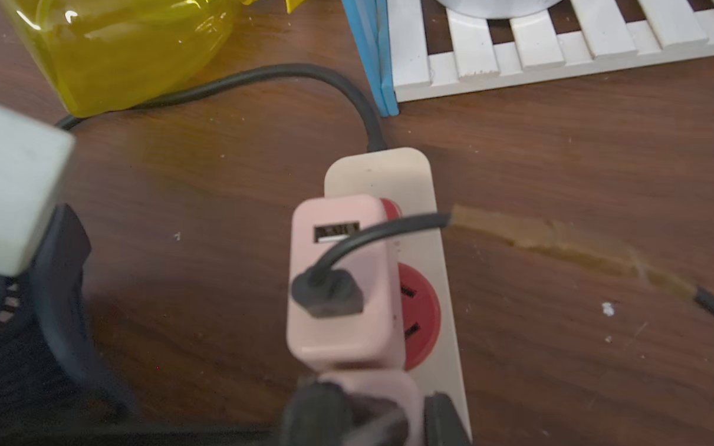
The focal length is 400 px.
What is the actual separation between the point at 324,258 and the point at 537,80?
14.6 cm

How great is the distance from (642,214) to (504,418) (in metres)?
0.087

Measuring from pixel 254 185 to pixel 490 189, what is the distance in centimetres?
10.7

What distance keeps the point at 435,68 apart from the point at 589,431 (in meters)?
0.146

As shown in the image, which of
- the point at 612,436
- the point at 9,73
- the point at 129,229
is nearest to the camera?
the point at 612,436

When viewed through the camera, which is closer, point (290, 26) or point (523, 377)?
point (523, 377)

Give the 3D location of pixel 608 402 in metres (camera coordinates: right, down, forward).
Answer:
(0.080, 0.053, 0.130)

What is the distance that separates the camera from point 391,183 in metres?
0.159

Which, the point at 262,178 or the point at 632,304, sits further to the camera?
the point at 262,178

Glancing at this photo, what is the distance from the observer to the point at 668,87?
0.164 meters

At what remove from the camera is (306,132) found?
193mm

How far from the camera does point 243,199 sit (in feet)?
0.611

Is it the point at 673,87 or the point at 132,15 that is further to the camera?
the point at 132,15

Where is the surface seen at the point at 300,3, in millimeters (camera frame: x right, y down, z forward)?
(-33, -122, 228)

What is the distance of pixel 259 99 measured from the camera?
20.8 cm

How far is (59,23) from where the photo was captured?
0.180 metres

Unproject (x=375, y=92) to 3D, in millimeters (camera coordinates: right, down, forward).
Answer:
(9, -58, 184)

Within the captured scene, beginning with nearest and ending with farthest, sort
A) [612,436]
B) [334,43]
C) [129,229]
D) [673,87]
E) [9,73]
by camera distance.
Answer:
[612,436]
[673,87]
[129,229]
[334,43]
[9,73]

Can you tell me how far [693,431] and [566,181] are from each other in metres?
0.084

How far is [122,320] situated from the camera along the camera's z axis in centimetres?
17.4

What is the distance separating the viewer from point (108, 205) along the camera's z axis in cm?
20.0

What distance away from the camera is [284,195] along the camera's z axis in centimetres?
18.2

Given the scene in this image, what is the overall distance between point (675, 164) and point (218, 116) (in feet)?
0.683
